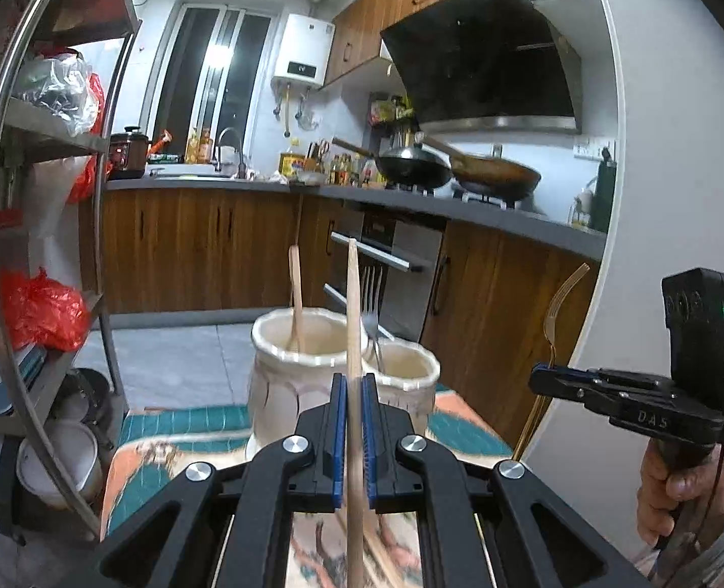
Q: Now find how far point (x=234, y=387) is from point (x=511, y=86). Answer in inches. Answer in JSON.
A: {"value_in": 64.6}
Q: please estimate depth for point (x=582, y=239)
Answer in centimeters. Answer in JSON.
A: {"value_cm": 40.9}
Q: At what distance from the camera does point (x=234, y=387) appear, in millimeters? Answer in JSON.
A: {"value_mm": 1147}
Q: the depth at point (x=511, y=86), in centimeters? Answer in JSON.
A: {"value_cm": 90.9}
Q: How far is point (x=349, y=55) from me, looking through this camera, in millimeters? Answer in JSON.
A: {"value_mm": 1481}
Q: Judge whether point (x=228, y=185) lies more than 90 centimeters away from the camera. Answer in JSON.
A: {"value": true}
